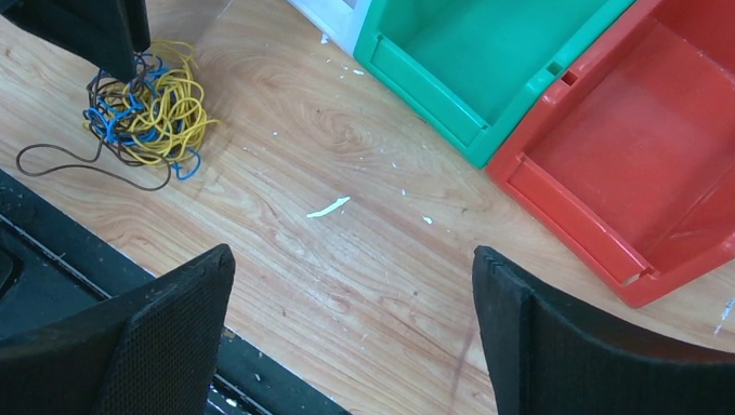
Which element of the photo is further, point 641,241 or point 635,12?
point 641,241

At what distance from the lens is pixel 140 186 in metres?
0.368

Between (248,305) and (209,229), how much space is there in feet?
0.213

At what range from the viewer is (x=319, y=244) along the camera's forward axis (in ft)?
1.095

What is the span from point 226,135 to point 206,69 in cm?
6.2

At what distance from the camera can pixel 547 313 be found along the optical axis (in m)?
0.089

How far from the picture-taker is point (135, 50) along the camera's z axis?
1.081 feet

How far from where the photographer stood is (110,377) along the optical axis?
7.9 centimetres

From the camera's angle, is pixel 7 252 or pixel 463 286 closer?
pixel 463 286

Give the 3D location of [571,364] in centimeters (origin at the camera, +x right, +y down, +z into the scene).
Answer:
(3.4, 2.6, 7.7)

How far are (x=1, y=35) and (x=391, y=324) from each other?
0.437 meters

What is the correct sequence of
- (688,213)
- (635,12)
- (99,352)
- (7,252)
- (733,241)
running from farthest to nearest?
1. (7,252)
2. (688,213)
3. (635,12)
4. (733,241)
5. (99,352)

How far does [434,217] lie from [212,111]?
0.194 metres

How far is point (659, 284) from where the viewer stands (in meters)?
0.248

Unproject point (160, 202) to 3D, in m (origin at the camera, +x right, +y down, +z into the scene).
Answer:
(-0.160, -0.004, 0.362)

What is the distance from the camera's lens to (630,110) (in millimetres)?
310

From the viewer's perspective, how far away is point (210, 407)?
327mm

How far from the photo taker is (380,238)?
12.87 inches

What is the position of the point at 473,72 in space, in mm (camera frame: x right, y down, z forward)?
(77, -98, 334)

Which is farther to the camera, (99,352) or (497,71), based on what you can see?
(497,71)

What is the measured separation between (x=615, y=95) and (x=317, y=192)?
21.8cm

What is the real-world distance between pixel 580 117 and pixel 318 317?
227 mm

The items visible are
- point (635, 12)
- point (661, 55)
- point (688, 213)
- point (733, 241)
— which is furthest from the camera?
point (661, 55)
